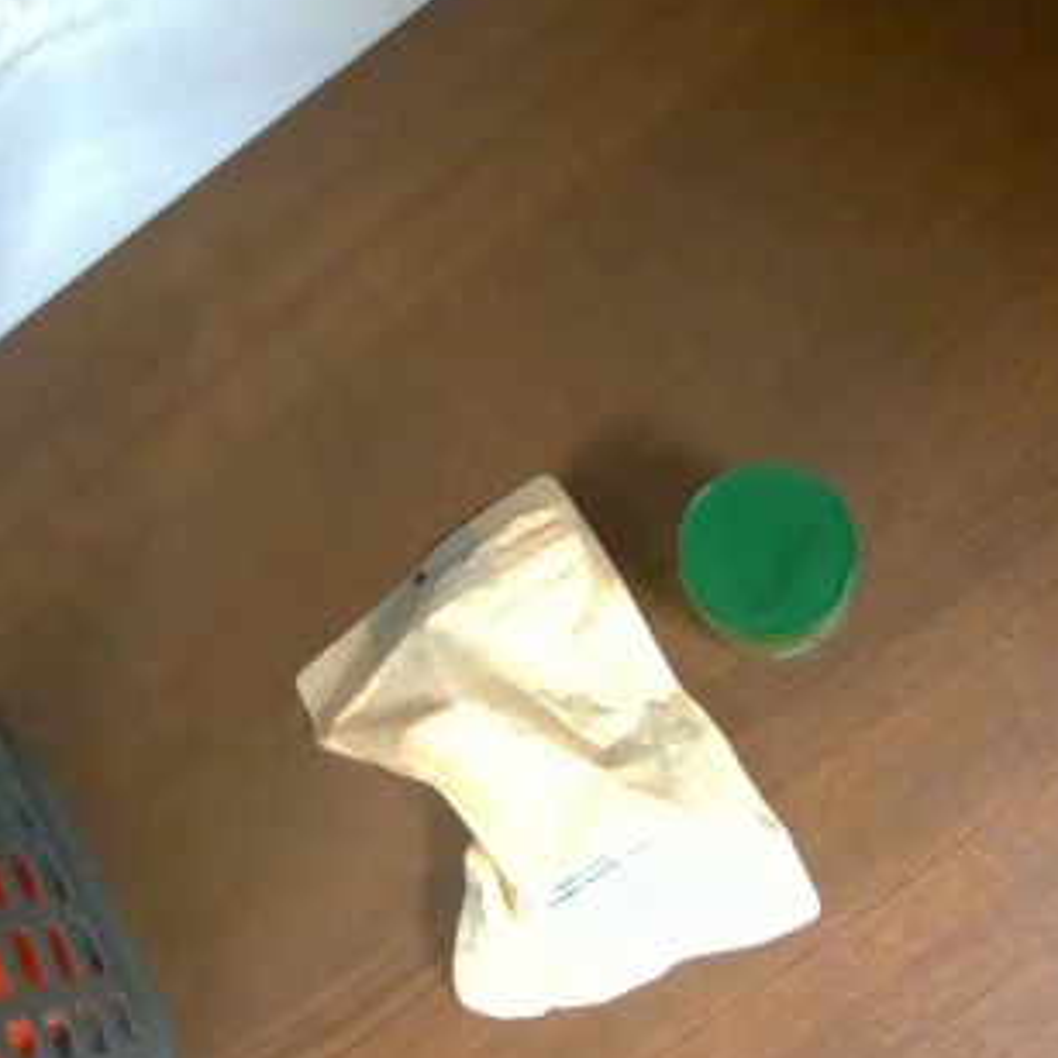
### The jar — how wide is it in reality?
About 6.5 centimetres across.

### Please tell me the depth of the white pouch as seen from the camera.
The camera is 44.9 centimetres from the white pouch.

